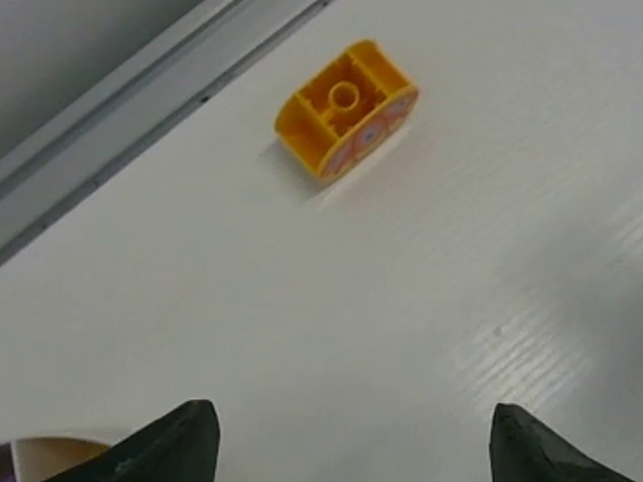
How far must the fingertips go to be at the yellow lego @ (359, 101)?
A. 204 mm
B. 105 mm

A. 204 mm

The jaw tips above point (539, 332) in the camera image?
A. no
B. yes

A. no

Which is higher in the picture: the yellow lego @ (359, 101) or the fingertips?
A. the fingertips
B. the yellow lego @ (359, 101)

B. the yellow lego @ (359, 101)

